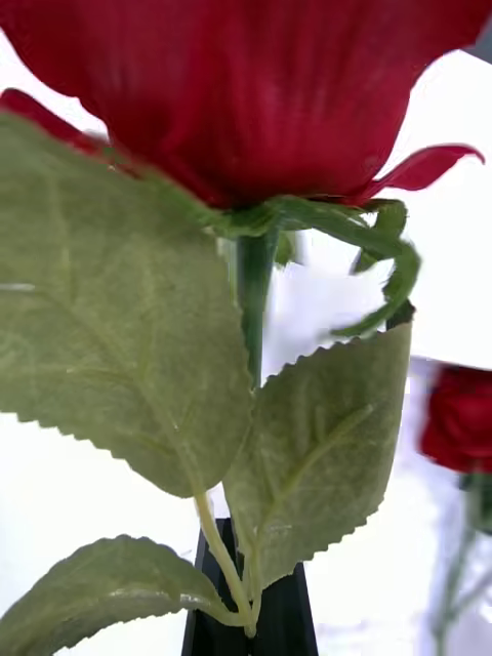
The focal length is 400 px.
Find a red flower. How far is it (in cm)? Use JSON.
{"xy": [458, 426], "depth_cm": 29.9}
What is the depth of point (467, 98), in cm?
29.8
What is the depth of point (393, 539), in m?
0.37
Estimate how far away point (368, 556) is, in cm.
37.1
